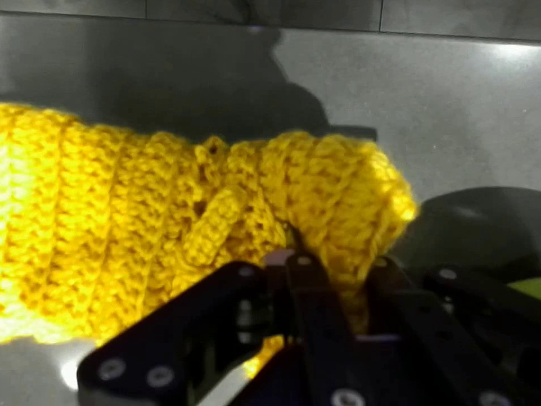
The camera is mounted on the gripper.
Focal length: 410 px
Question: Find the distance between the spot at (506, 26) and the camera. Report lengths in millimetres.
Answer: The camera is 1101 millimetres from the spot at (506, 26).

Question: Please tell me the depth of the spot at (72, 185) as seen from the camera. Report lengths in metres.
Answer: Roughly 0.164 metres.

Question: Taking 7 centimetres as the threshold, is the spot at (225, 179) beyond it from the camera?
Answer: Yes.

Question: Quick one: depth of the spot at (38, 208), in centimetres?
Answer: Depth: 16.2 centimetres.

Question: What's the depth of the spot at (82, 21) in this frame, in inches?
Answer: It's 7.9 inches away.

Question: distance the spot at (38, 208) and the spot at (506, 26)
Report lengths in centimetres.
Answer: approx 125.5 centimetres

